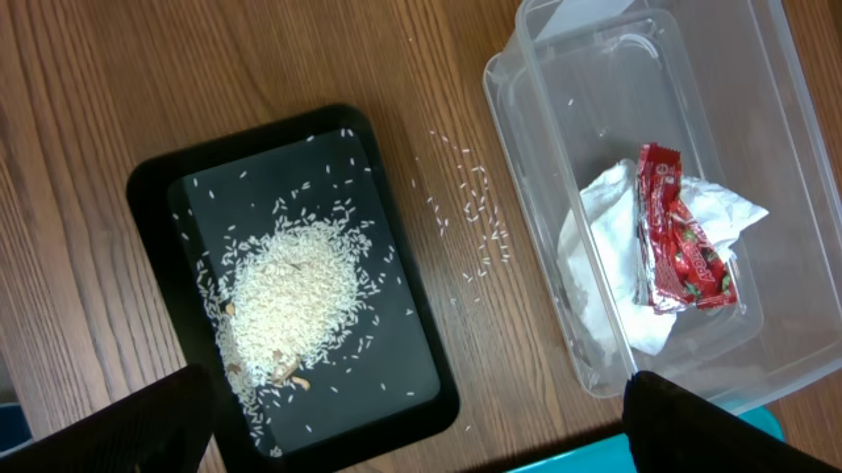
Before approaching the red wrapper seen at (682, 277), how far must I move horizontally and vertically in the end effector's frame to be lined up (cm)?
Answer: right by 20.5 / down by 10.4
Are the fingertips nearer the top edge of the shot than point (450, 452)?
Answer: yes
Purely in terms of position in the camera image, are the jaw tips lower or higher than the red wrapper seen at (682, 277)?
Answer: lower
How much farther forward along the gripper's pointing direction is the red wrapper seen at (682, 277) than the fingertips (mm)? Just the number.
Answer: 217
